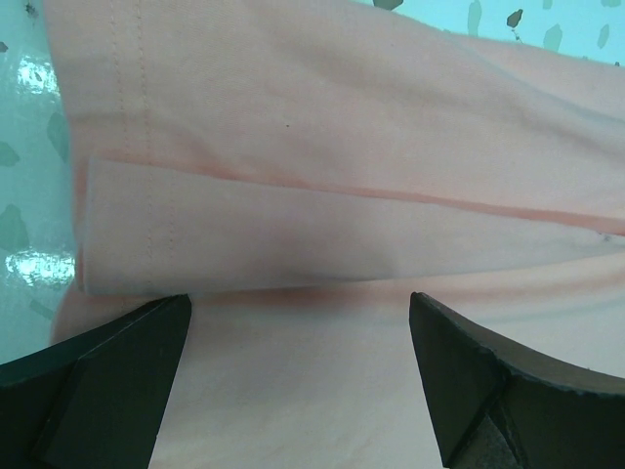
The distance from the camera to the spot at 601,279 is nine inches.
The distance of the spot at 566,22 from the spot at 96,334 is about nine inches.
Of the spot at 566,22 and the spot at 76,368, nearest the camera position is the spot at 76,368.
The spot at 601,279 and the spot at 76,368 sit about eleven inches from each other.
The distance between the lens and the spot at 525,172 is eight inches.
